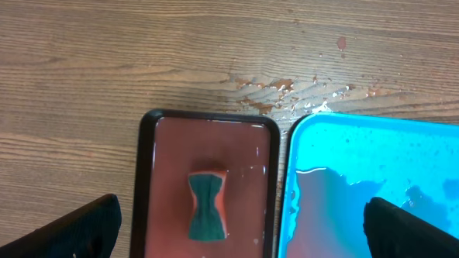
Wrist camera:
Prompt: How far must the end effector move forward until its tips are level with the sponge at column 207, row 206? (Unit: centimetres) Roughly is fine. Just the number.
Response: 18

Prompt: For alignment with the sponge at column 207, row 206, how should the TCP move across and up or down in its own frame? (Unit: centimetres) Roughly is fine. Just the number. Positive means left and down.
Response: [5, 18]

